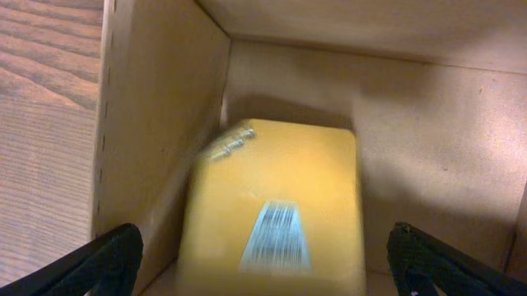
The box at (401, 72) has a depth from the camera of 6.1 inches.
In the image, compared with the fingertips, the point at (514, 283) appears lower.
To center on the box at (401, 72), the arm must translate right.
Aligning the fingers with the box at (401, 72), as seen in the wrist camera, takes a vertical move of 1.8 inches up.
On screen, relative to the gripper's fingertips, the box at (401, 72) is higher.
